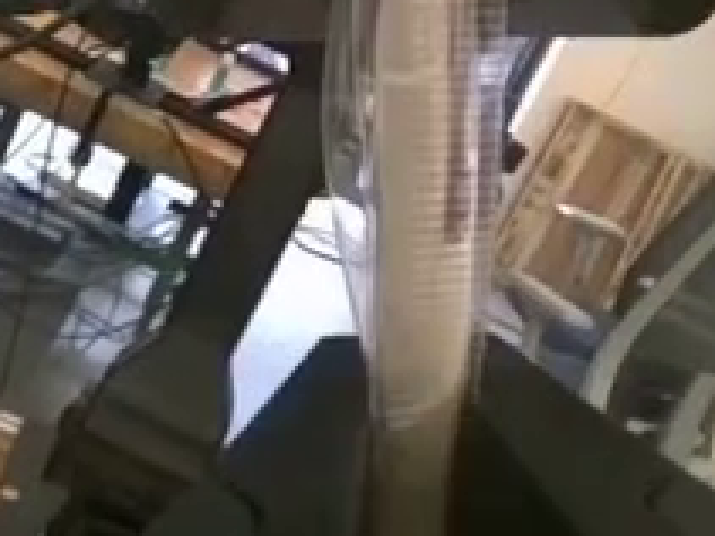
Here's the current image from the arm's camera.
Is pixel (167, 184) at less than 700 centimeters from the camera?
Yes.

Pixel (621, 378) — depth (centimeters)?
Its depth is about 249.6 centimeters.

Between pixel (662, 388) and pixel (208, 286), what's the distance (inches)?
84.1 inches or so.

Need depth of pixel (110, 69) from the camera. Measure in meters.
About 1.801 meters.

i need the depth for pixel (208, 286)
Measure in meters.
Estimated at 0.565 meters.

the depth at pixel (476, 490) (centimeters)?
About 8.6 centimeters from the camera.

